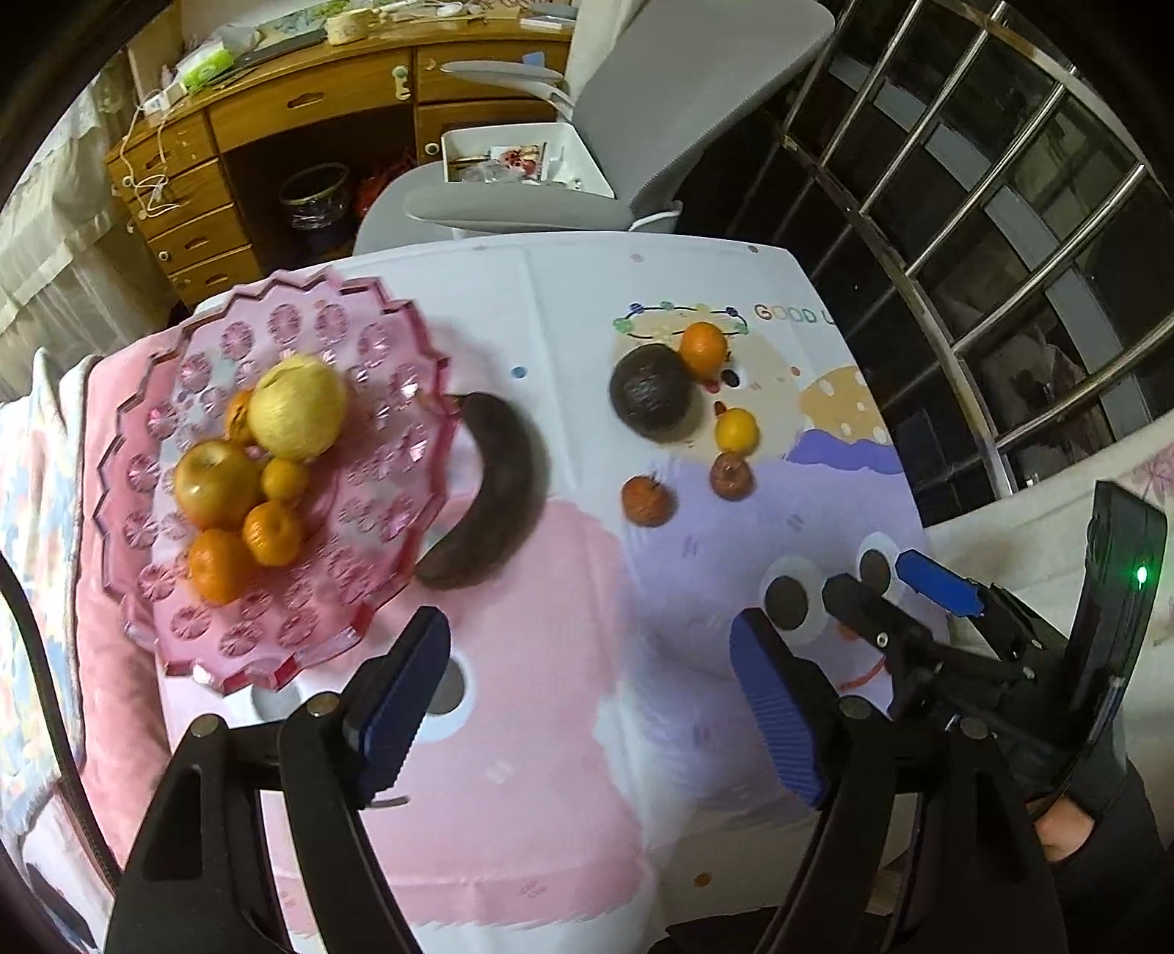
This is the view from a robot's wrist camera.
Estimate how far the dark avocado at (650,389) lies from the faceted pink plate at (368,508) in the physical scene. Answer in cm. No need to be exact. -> 19 cm
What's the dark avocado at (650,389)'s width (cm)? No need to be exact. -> 6 cm
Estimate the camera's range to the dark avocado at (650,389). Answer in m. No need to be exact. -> 0.28 m
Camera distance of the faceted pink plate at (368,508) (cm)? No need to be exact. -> 26 cm
